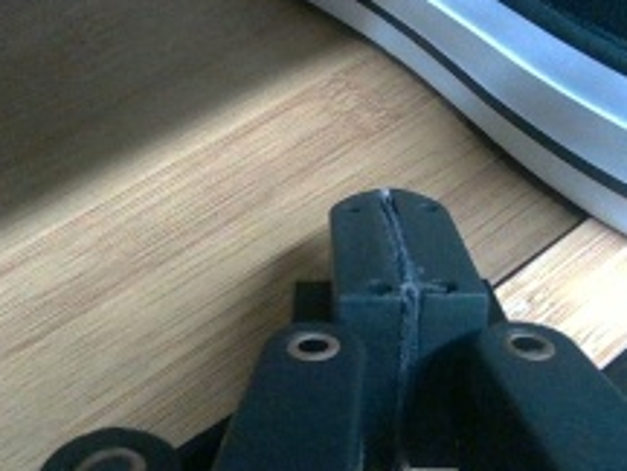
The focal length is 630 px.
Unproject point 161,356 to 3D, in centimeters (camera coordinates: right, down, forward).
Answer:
(-2.6, 2.1, 11.0)

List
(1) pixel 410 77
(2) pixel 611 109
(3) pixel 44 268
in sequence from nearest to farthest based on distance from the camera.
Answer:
(2) pixel 611 109 → (3) pixel 44 268 → (1) pixel 410 77

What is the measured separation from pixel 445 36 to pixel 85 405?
94 mm

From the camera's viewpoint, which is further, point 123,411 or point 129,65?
point 129,65

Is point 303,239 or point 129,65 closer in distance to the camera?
point 303,239

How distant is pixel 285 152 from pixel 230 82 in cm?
2.5

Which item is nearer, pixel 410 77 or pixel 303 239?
pixel 303 239

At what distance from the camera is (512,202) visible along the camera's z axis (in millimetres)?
122

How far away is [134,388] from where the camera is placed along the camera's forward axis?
107mm

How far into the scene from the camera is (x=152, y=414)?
4.12 inches

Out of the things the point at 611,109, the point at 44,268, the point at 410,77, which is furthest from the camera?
the point at 410,77

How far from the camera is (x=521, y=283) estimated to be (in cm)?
10.9

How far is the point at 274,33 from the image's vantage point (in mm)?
151

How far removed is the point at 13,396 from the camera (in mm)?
108

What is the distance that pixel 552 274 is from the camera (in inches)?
4.33

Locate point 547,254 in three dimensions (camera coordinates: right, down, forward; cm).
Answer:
(4.2, 0.3, 11.3)

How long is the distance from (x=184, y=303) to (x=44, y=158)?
0.049 meters

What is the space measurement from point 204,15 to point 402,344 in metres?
0.111

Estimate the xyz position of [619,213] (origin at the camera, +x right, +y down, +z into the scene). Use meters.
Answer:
(0.055, -0.004, 0.111)

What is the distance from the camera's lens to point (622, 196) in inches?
4.24

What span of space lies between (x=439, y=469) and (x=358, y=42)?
3.94 inches

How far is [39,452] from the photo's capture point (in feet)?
0.336

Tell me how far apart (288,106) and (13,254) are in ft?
0.209
